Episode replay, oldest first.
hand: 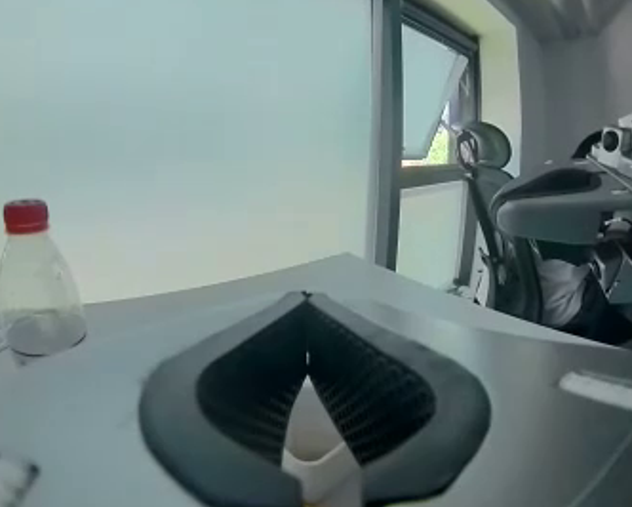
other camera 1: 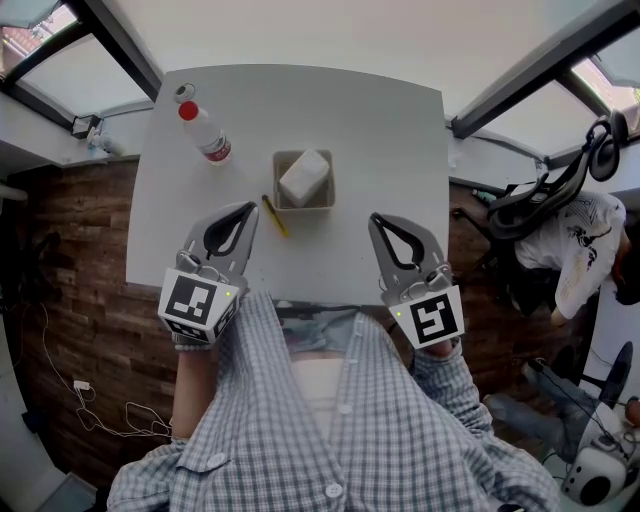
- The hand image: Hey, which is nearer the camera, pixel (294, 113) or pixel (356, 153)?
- That's pixel (294, 113).
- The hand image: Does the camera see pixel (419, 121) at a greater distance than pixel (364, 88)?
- Yes
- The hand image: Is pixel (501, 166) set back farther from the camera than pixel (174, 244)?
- No
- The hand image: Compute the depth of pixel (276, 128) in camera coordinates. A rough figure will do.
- Looks like 883 mm.
